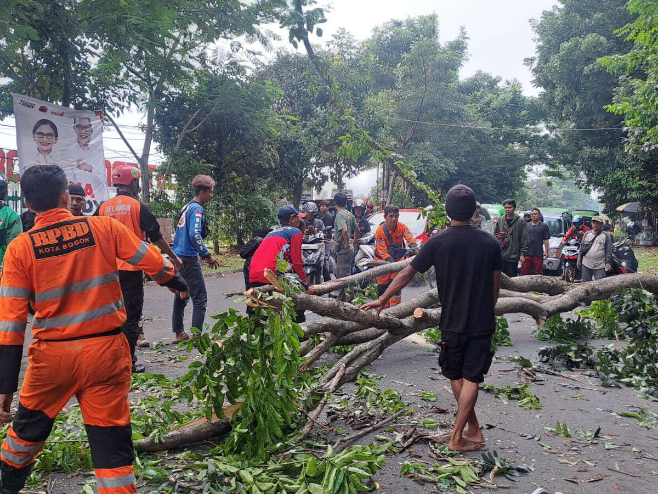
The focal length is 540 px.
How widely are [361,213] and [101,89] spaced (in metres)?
6.23

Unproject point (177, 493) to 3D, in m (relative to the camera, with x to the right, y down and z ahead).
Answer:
(-0.83, 1.35, 2.96)

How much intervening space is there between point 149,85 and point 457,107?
78.7 feet

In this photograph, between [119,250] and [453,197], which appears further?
[453,197]

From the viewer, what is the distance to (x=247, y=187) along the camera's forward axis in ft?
62.4

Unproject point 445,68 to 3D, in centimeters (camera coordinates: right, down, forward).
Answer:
(684, -1045, 3191)

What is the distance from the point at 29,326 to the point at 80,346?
5.94 m

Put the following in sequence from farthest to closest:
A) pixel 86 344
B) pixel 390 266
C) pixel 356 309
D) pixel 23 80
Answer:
pixel 23 80
pixel 390 266
pixel 356 309
pixel 86 344

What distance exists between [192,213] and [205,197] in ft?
0.78

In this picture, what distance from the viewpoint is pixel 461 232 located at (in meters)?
3.79

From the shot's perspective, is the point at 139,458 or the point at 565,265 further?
the point at 565,265

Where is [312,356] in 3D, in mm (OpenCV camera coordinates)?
(-147, 962, 4760)

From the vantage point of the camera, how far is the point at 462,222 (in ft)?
12.7

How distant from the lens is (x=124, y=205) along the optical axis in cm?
489

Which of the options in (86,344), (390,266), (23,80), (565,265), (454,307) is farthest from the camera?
(565,265)

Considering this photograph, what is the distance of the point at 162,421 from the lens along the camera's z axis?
3.76m

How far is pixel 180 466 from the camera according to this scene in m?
3.26

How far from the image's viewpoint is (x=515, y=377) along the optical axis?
5.45m

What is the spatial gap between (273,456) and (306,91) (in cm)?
2219

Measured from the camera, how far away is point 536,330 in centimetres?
766

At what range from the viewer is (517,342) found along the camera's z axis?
7229 mm

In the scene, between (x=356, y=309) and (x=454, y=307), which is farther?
(x=356, y=309)

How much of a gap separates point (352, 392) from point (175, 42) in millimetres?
7378
